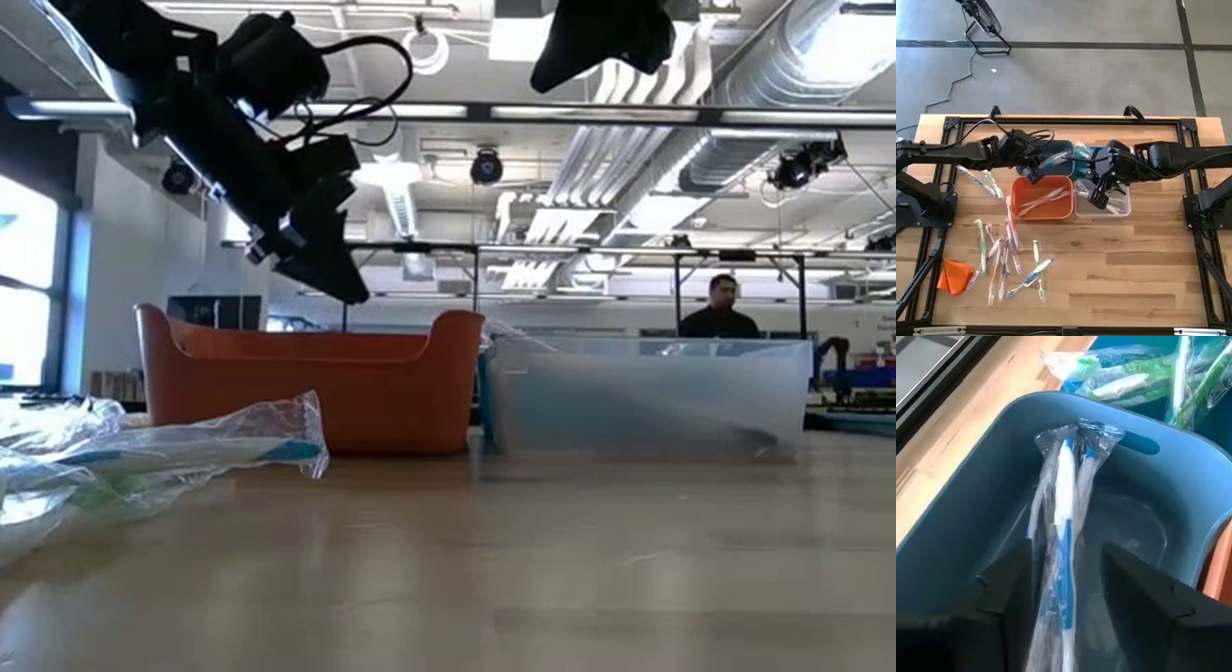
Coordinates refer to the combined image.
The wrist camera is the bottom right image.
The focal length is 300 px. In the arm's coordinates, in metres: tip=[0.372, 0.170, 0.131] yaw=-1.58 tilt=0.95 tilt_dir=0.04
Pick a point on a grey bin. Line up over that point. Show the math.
Grey bin: at (973, 504)
Going straight down, the gripper lands at: (1067, 612)
Gap right in the image ≈ -0.056 m
Gap up in the image ≈ 0.062 m
Image right, in the arm's axes = (cos(yaw), sin(yaw)) = (cos(-1.58), sin(-1.58)) = (-0.009, -1.000)
Image up, in the arm's axes = (-sin(yaw), cos(yaw)) = (1.000, -0.009)
Move = gap right * image right + gap up * image up = -0.056 * (-0.009, -1.000) + 0.062 * (1.000, -0.009) = (0.063, 0.055) m
Goal = tip + move = (0.372, 0.170) + (0.063, 0.055) = (0.435, 0.225) m
Distance to move = sqrt(0.063^2 + 0.055^2) = 0.084 m
Already lined up (within 0.02 m)? 0.084 >= 0.02, so no
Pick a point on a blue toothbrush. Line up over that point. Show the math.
Blue toothbrush: at (1061, 524)
Going straight down, the gripper lands at: (1067, 612)
Gap right in the image ≈ -0.001 m
Gap up in the image ≈ 0.049 m
Image right, in the arm's axes = (cos(yaw), sin(yaw)) = (cos(-1.58), sin(-1.58)) = (-0.009, -1.000)
Image up, in the arm's axes = (-sin(yaw), cos(yaw)) = (1.000, -0.009)
Move = gap right * image right + gap up * image up = -0.001 * (-0.009, -1.000) + 0.049 * (1.000, -0.009) = (0.049, 0.001) m
Goal = tip + move = (0.372, 0.170) + (0.049, 0.001) = (0.421, 0.171) m
Distance to move = sqrt(0.049^2 + 0.001^2) = 0.049 m
Already lined up (within 0.02 m)? 0.049 >= 0.02, so no
